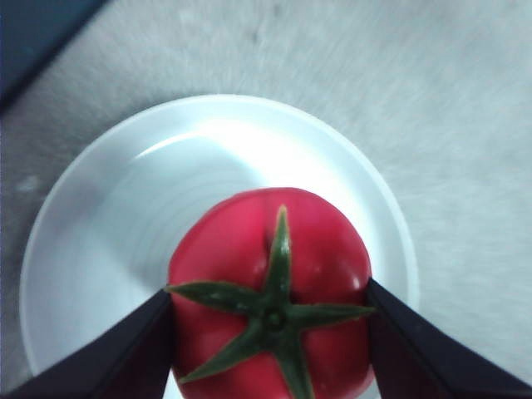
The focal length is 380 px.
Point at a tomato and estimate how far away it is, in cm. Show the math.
Location: (288, 229)
Opposite edges: (172, 296), (364, 292)
Size in pixels = sqrt((364 - 172)**2 + (296 - 292)**2) = 192 px
Actual size ~ 5.3 cm
Depth = focal length * actual size / size in pixels = 380 * 5.3 / 192 = 10.5 cm
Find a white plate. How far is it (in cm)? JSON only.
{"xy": [113, 219], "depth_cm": 19.4}
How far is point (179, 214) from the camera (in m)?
0.201
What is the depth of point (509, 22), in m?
0.262
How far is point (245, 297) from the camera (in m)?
0.093
